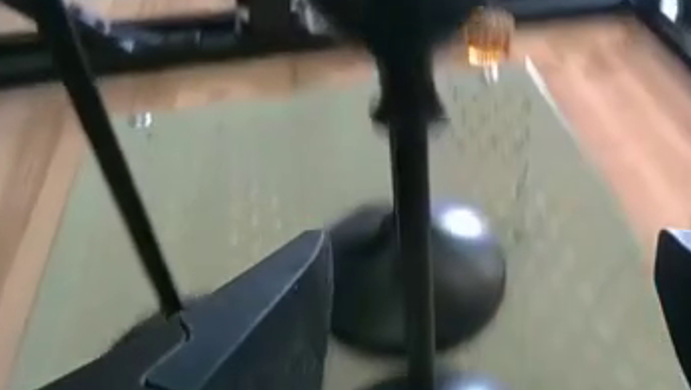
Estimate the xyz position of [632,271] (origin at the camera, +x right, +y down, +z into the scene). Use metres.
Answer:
(0.102, 0.027, 0.222)

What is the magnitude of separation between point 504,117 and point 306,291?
225mm

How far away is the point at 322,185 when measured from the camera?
0.277m

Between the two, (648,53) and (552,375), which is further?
(648,53)

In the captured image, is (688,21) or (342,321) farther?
(688,21)

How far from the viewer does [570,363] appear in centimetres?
19.9

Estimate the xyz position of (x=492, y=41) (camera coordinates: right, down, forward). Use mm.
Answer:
(107, -112, 460)

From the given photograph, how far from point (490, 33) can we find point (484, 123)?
0.615ft

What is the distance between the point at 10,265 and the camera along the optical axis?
0.460 meters

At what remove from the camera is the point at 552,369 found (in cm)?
19.9

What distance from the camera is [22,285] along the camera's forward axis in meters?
0.446

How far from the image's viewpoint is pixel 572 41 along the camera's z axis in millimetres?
603

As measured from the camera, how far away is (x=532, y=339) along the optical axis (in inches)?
8.18

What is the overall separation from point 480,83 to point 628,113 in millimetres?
253

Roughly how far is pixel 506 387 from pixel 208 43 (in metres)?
0.505

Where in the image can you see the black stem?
(408, 199)

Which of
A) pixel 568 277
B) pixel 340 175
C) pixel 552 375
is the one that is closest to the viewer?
pixel 552 375

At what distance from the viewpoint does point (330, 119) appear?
312mm
